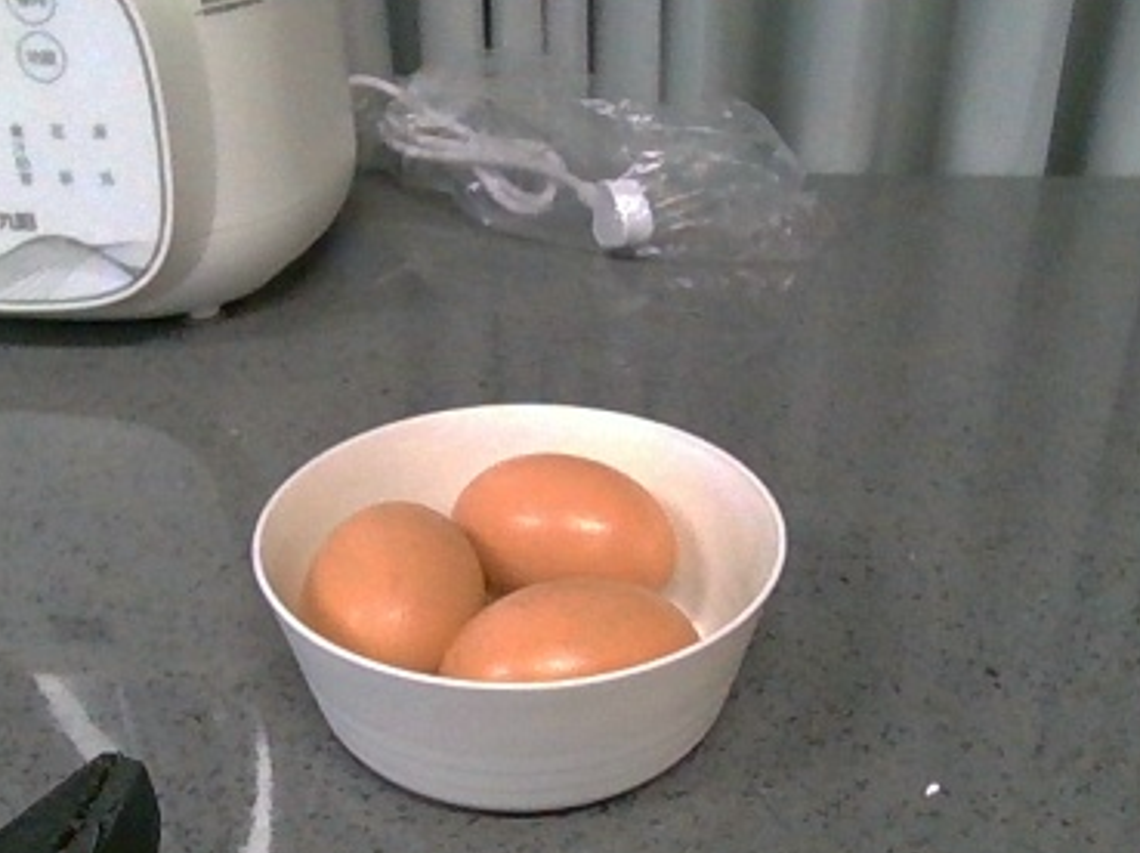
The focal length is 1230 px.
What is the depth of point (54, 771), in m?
0.28
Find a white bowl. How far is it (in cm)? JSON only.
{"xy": [492, 746], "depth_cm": 24.2}
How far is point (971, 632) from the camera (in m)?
0.32
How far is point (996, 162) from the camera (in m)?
0.70
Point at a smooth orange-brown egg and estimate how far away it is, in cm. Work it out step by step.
Position in the image: (548, 514)
Endpoints: (459, 524), (669, 516)
Apparent span = sqrt((669 - 459)^2 + (524 - 516)^2) = 210 px
Physical span ≈ 5.2 cm
Depth = focal length * physical span / apparent span = 1230 * 5.2 / 210 = 30.5 cm
